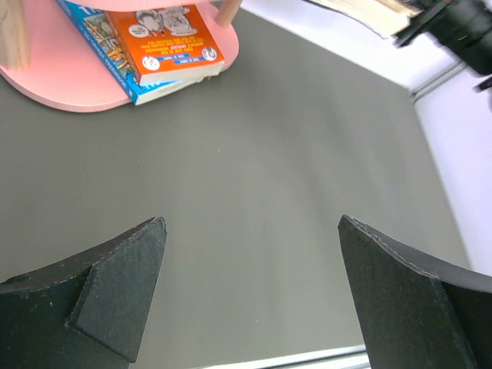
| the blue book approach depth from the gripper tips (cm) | 35.0 |
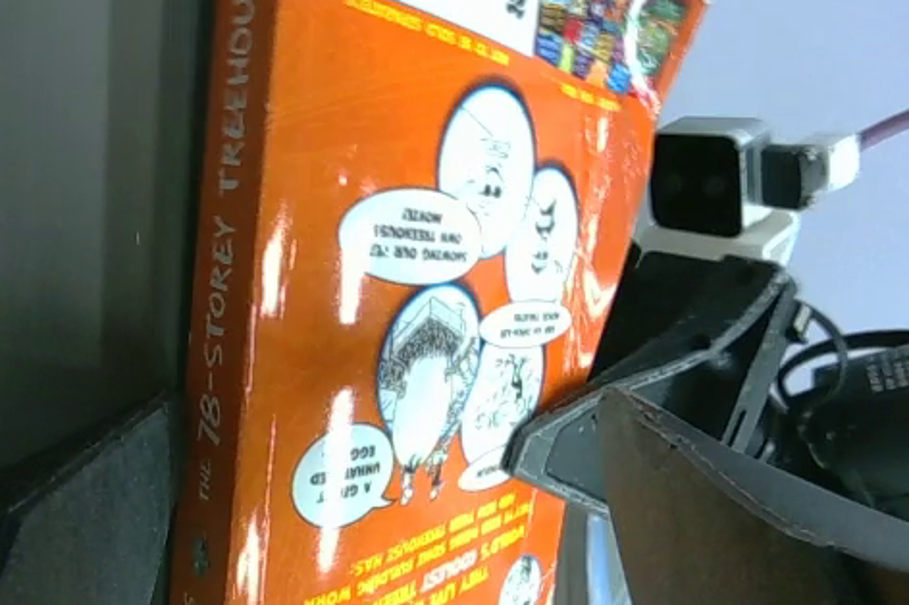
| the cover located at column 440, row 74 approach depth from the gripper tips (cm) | 5.1 |
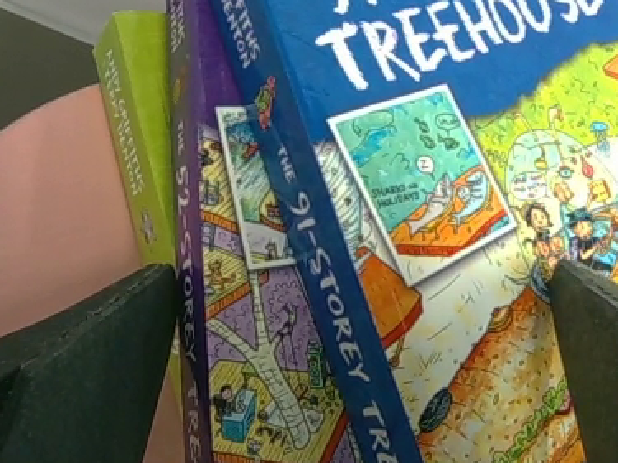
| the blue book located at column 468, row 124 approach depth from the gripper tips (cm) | 2.8 |
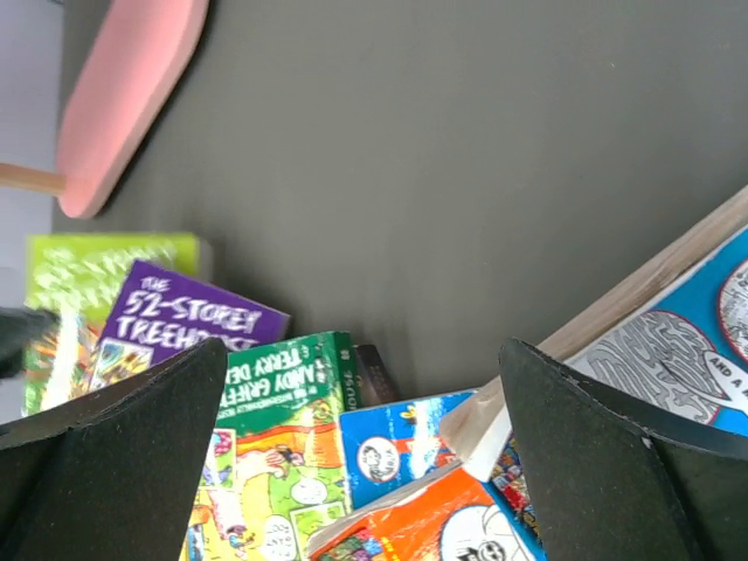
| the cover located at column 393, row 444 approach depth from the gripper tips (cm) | 0.9 |
